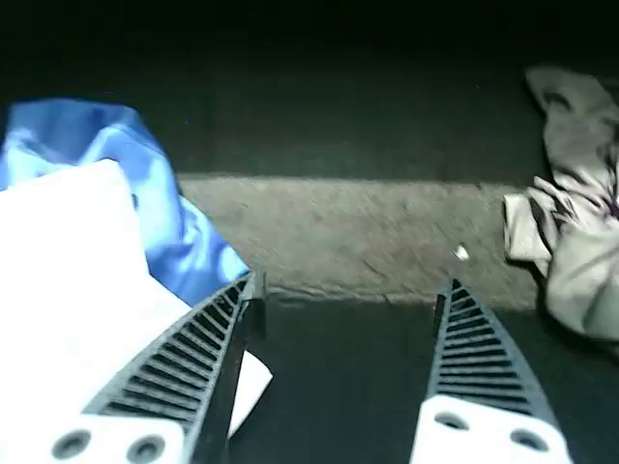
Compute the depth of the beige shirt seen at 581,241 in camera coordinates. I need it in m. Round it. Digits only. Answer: 0.37
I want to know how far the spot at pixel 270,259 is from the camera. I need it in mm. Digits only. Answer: 373
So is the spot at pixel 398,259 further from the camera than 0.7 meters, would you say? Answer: no
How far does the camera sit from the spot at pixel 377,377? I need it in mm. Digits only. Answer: 341
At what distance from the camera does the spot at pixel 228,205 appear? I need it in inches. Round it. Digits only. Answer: 15
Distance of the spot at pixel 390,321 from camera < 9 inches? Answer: no
